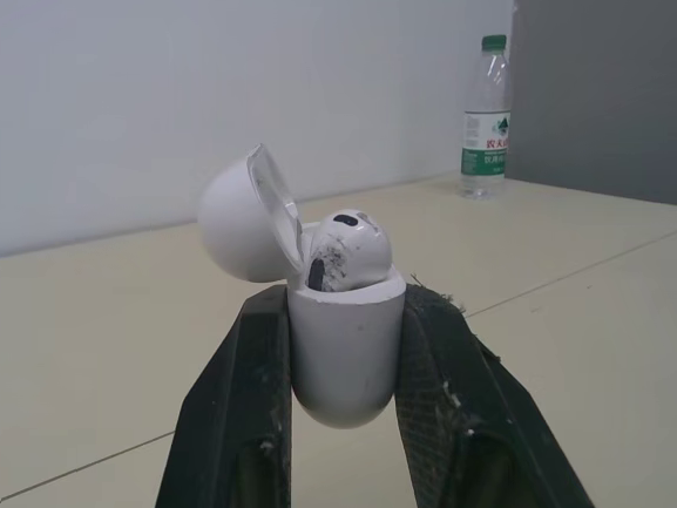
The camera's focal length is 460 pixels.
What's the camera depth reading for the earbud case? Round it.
7 cm
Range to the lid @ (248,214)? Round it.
7 cm
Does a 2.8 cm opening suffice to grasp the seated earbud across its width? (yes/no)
yes
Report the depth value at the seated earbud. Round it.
8 cm
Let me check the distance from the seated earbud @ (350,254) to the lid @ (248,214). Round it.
2 cm
